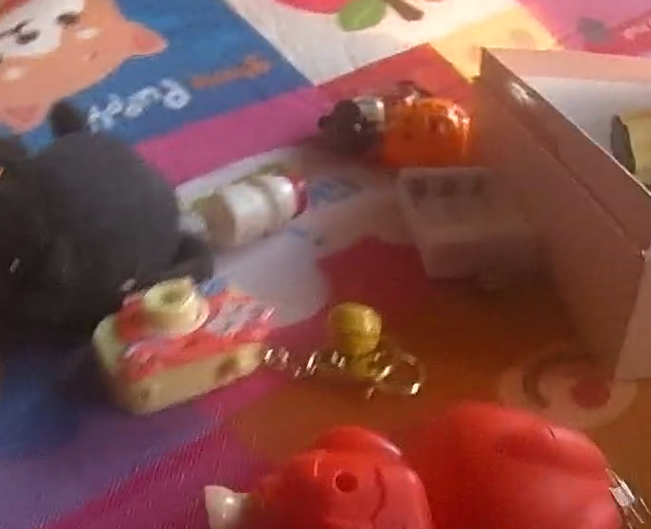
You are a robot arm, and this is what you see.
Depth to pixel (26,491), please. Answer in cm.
Around 19.6 cm.
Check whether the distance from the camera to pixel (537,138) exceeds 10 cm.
Yes.
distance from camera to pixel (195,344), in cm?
It's about 22.4 cm away.
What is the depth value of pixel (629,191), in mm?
The camera is 209 mm from pixel (629,191).
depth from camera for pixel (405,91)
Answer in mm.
403 mm or so.
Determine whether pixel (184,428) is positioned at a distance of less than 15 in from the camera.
Yes.
